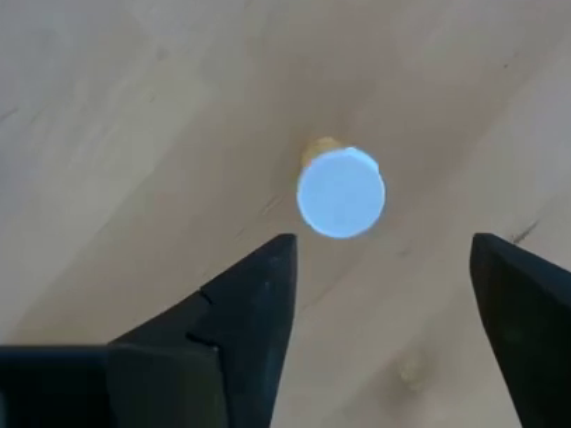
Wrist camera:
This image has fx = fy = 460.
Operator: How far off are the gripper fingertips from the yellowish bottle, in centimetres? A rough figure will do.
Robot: The Euclidean distance from the gripper fingertips to the yellowish bottle is 4cm.
